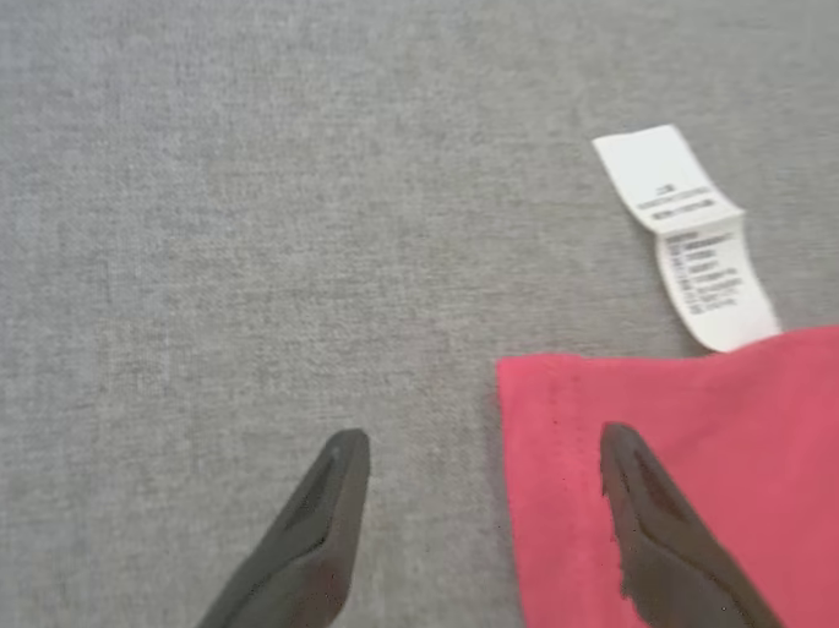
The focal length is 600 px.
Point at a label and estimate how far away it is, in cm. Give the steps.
Location: (675, 202)
Opposite edges: (645, 131), (750, 342)
Size in pixels = √((750 − 645)² + (342 − 131)²) = 236 px
Physical size ≈ 6.2 cm
Distance = focal length × physical size / size in pixels = 600 × 6.2 / 236 = 15.8 cm
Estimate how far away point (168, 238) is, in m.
0.124
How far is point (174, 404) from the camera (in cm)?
11.7
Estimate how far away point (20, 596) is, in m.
0.104
